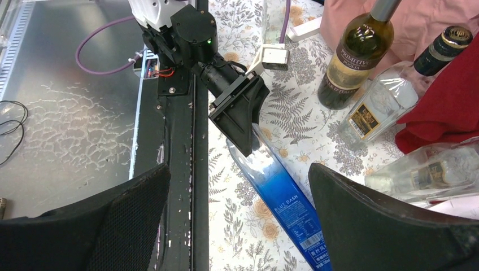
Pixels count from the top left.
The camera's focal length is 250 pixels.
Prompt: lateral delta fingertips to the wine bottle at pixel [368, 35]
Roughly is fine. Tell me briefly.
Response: Maybe 185 mm right.

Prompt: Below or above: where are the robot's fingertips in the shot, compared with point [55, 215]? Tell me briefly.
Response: In the shot, the robot's fingertips are above point [55, 215].

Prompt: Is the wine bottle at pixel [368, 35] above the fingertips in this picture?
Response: Yes.

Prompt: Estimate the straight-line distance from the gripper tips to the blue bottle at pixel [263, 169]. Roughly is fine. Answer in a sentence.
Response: I'd put it at 248 mm.

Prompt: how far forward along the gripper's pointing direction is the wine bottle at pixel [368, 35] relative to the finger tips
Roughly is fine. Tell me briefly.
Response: Approximately 260 mm.

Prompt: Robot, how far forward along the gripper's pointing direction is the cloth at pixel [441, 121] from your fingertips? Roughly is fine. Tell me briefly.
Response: Something like 148 mm.

